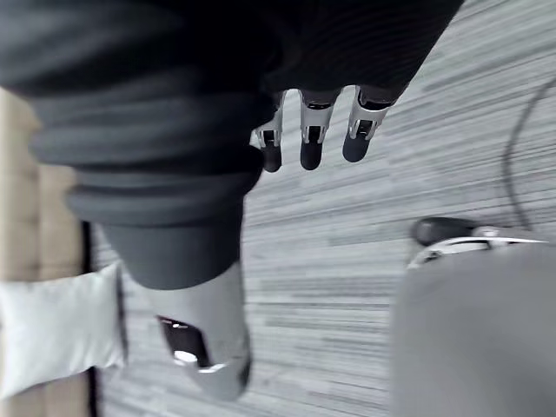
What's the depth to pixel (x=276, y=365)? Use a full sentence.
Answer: The camera is separated from pixel (x=276, y=365) by 73.5 centimetres.
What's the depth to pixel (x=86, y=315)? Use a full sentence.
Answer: The camera is separated from pixel (x=86, y=315) by 104.5 centimetres.
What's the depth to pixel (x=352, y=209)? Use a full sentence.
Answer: The camera is separated from pixel (x=352, y=209) by 63.7 centimetres.
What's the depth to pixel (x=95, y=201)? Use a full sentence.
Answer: The camera is separated from pixel (x=95, y=201) by 5.5 centimetres.
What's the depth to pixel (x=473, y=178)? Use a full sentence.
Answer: The camera is separated from pixel (x=473, y=178) by 51.0 centimetres.
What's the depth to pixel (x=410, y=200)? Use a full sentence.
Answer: The camera is separated from pixel (x=410, y=200) by 56.6 centimetres.
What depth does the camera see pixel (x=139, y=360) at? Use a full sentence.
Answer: Pixel (x=139, y=360) appears at a camera distance of 108.5 centimetres.
